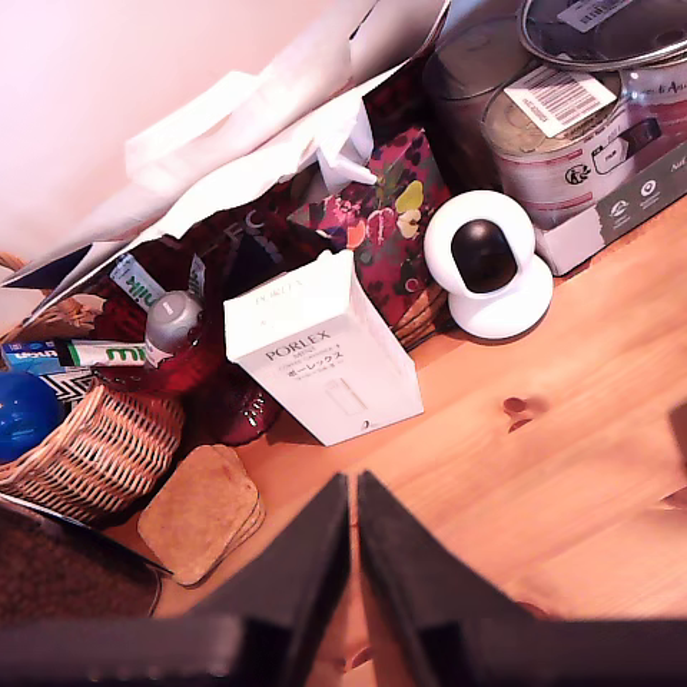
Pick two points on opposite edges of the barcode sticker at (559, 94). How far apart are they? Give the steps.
Actual span ≈ 5.3 cm
Edge pixels: (528, 117), (587, 75)
Span in pixels = √((587 − 528)² + (117 − 75)²) = 72 px
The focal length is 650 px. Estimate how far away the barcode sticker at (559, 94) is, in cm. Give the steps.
Depth = focal length × actual span ÷ span in pixels = 650 × 5.3 ÷ 72 = 47.8 cm
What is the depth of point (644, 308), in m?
0.49
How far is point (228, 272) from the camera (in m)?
0.53
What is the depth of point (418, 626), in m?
0.08
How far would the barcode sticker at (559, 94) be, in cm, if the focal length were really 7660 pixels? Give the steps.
Depth = focal length × actual span ÷ span in pixels = 7660 × 5.3 ÷ 72 = 563.9 cm
